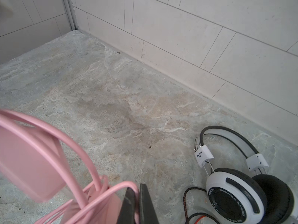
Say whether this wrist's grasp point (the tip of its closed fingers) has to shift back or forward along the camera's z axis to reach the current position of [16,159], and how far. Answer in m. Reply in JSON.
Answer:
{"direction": "back", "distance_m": 0.018}

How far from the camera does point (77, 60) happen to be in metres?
0.491

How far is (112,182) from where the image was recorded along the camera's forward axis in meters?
0.284

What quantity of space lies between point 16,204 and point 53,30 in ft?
2.187

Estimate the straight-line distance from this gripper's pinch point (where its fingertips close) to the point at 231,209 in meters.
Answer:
0.258

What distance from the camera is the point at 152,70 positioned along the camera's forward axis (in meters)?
0.538

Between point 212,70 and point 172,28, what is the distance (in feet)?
0.622

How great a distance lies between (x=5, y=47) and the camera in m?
0.451

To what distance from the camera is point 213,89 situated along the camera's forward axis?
0.502 meters

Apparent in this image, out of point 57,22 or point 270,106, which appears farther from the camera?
point 57,22

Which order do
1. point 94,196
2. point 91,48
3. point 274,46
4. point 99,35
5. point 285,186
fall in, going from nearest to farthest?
point 94,196, point 285,186, point 274,46, point 91,48, point 99,35

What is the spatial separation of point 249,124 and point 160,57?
0.394 meters

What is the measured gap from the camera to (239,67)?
42.2 cm

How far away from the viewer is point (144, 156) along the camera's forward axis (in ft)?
1.096

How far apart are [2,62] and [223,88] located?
853 millimetres

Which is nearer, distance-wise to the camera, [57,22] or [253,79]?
[253,79]

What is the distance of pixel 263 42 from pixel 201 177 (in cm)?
36.3

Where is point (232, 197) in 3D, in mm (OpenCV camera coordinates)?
(154, 149, 240)

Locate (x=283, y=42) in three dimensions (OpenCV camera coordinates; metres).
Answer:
(0.320, -0.154, 0.349)

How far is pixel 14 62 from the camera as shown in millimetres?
428

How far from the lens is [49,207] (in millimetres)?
234

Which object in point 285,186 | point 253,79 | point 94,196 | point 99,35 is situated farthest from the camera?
point 99,35

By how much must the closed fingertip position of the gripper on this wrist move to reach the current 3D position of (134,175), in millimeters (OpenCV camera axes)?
(-29, 91, 213)

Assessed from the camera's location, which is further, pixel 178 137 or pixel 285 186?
pixel 178 137

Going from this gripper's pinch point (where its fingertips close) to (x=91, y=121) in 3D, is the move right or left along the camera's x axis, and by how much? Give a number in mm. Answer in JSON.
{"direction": "left", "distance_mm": 162}

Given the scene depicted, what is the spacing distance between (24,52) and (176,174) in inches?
29.46

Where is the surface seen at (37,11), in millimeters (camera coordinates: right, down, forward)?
(-459, -383, 499)
